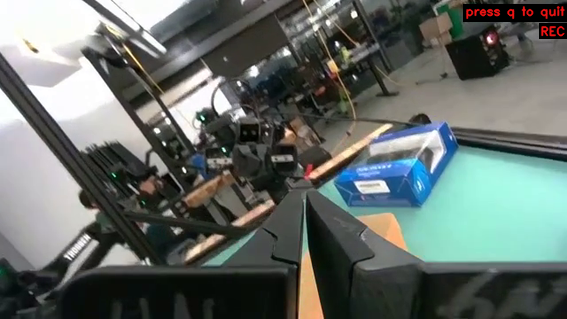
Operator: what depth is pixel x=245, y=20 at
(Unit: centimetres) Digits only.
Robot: 349
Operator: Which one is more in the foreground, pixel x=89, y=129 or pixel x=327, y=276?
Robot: pixel x=327, y=276
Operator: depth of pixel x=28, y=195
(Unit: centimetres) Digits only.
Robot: 263
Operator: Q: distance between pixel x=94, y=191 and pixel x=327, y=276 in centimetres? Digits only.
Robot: 74
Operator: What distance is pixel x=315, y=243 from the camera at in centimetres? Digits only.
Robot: 9
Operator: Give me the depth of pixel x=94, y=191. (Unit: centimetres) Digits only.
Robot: 66
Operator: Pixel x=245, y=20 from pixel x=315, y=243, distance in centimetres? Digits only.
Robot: 383
